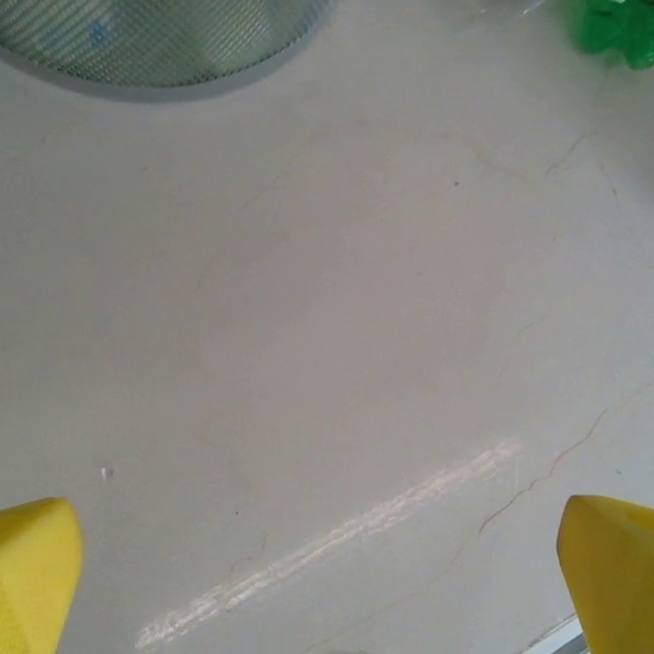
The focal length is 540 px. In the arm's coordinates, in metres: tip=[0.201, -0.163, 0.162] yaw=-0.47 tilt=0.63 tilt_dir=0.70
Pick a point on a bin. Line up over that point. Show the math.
Bin: at (146, 41)
Going straight down, the gripper lands at: (227, 449)
Offset right in the picture ≈ -0.036 m
Offset up in the picture ≈ 0.150 m
Picture right, in the arm's axes = (cos(yaw), sin(yaw)) = (cos(-0.47), sin(-0.47)) = (0.892, -0.453)
Picture up, in the arm's axes = (-sin(yaw), cos(yaw)) = (0.453, 0.892)
Move = offset right · picture right + offset up · picture up = -0.036 · (0.892, -0.453) + 0.150 · (0.453, 0.892) = (0.036, 0.150) m
New position = tip + move = (0.201, -0.163) + (0.036, 0.150) = (0.237, -0.013) m
Length of the move = √(0.036² + 0.150²) = 0.154 m
Lined up before the move (within 0.02 m)? 0.154 ≥ 0.02, so no
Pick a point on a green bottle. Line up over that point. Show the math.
Green bottle: at (636, 27)
Going straight down, the gripper lands at: (227, 449)
Offset right in the picture ≈ 0.200 m
Offset up in the picture ≈ 0.203 m
Picture right, in the arm's axes = (cos(yaw), sin(yaw)) = (cos(-0.47), sin(-0.47)) = (0.892, -0.453)
Picture up, in the arm's axes = (-sin(yaw), cos(yaw)) = (0.453, 0.892)
Move = offset right · picture right + offset up · picture up = 0.200 · (0.892, -0.453) + 0.203 · (0.453, 0.892) = (0.270, 0.090) m
New position = tip + move = (0.201, -0.163) + (0.270, 0.090) = (0.471, -0.073) m
Length of the move = √(0.270² + 0.090²) = 0.285 m
Lined up before the move (within 0.02 m)? 0.285 ≥ 0.02, so no
